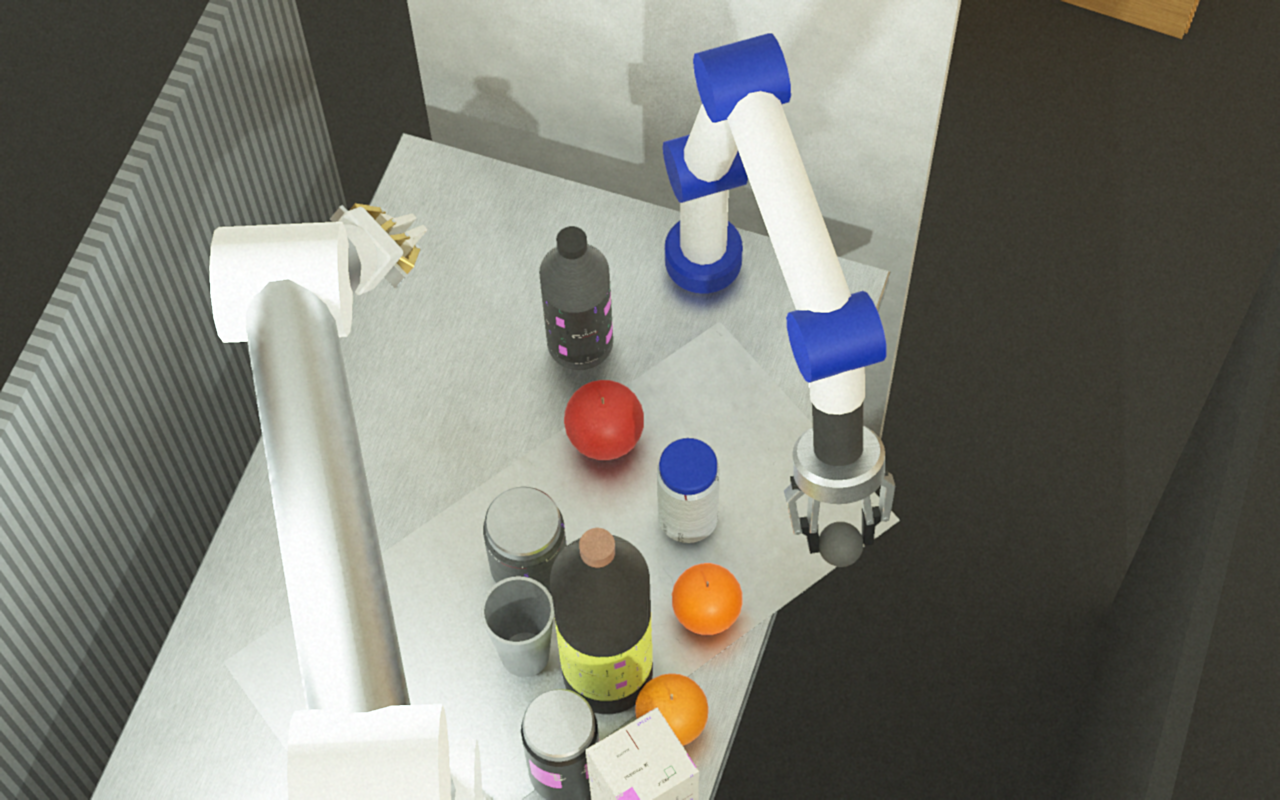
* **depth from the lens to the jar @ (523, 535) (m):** 2.1
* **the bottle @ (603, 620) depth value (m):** 1.9
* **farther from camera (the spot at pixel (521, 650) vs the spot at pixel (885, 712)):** spot at pixel (885, 712)
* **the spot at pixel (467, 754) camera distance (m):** 1.9
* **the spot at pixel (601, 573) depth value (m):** 1.9
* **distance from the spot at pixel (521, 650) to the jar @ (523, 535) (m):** 0.1
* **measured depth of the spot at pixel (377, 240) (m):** 2.0
